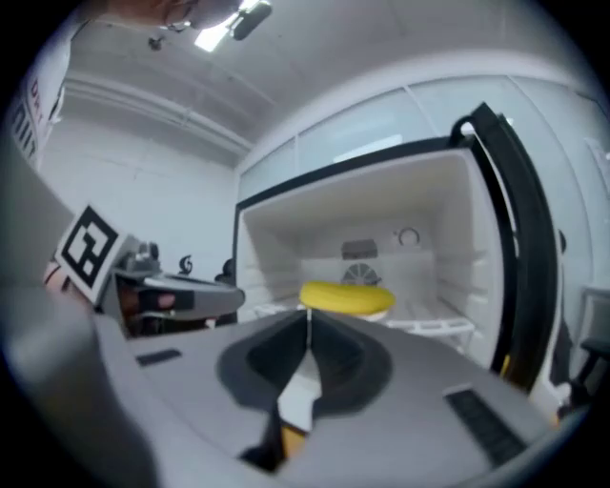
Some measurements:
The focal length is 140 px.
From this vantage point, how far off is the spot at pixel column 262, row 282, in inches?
around 11.5 in
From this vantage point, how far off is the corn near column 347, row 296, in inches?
around 6.9 in
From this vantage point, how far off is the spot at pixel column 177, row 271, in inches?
around 50.0 in
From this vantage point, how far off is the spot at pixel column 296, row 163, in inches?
around 46.2 in
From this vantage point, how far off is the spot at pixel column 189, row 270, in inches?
around 49.3 in
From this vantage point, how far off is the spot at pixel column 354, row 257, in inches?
around 13.5 in
